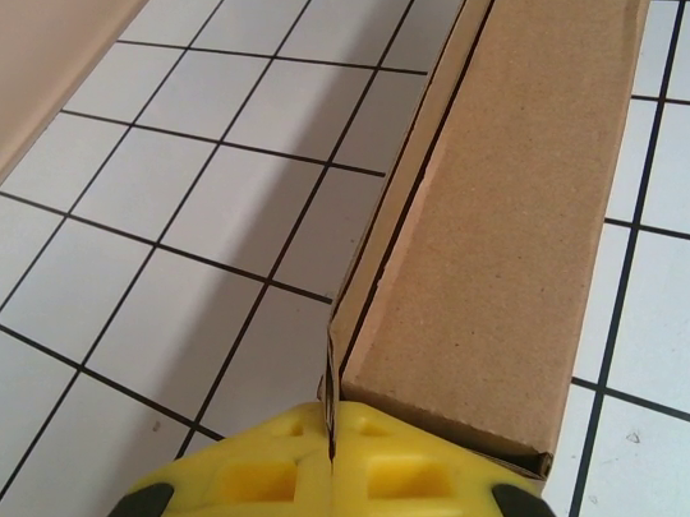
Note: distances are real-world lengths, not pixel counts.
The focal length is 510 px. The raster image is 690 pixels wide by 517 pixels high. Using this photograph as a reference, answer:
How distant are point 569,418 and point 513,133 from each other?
0.174 m

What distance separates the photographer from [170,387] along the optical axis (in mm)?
313

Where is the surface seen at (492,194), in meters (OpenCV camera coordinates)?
(0.039, -0.017, 0.137)

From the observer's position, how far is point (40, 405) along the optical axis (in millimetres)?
326

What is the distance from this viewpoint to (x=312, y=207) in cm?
35.5

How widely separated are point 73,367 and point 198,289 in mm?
100

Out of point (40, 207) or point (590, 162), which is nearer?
point (590, 162)

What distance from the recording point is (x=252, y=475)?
72 millimetres

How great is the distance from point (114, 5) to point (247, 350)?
1.473 ft

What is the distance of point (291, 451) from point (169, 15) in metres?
0.552

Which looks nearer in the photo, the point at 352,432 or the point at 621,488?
the point at 352,432

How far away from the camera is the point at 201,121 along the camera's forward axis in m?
0.423

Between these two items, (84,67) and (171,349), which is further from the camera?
(84,67)

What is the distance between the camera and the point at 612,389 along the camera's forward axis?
0.260m

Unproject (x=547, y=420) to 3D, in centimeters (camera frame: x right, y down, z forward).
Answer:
(4.2, 3.4, 10.8)

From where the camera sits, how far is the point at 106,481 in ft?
0.960

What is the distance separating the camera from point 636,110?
334mm

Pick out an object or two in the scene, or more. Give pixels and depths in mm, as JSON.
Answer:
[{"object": "paper box", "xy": [515, 192], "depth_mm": 136}]
